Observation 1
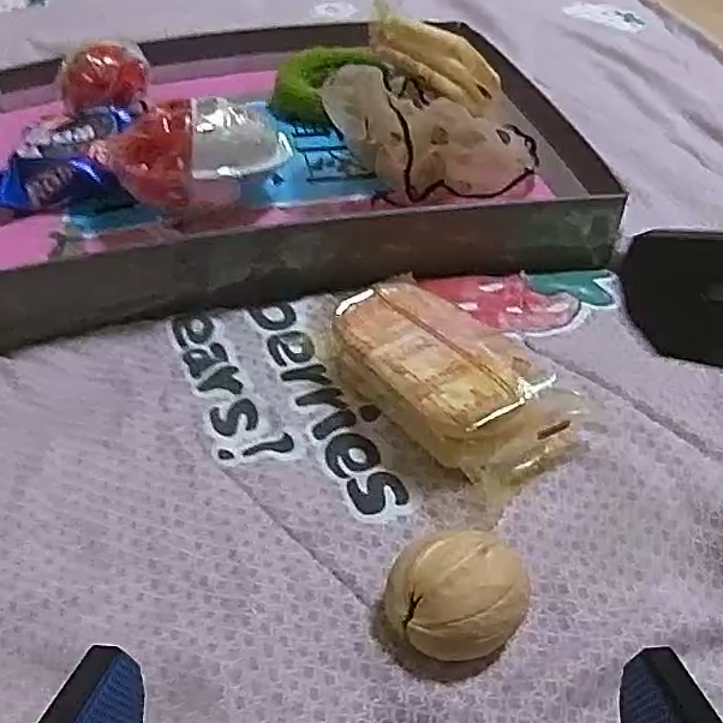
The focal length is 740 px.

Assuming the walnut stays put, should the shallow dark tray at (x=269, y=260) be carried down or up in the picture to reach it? Down.
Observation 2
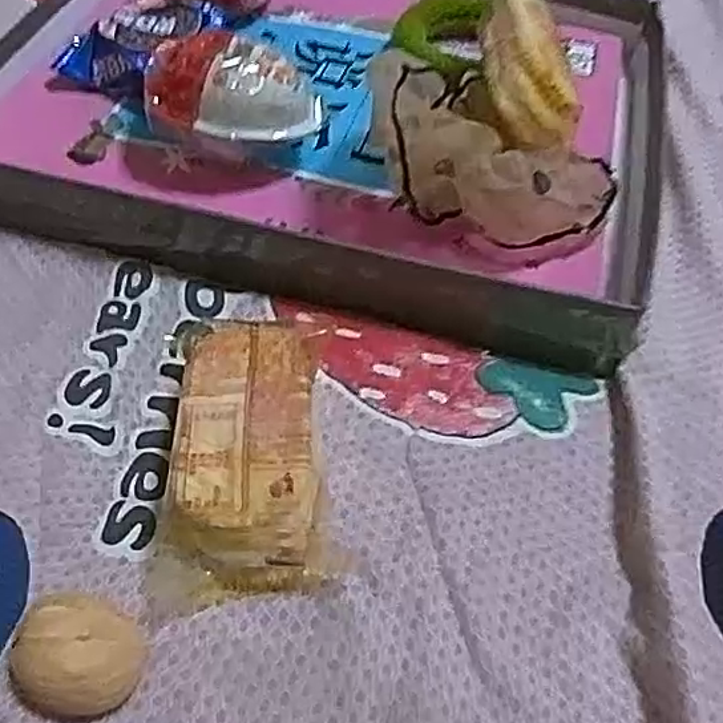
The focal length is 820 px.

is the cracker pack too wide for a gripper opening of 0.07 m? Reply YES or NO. NO.
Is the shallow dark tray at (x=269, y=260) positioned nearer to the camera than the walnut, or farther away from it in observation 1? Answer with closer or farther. Farther.
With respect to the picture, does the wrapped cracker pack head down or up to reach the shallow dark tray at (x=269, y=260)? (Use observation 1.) Up.
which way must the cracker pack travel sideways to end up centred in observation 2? Right.
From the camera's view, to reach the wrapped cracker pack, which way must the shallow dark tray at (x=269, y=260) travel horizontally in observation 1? Right.
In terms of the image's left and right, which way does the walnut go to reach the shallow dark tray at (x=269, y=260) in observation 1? Left.
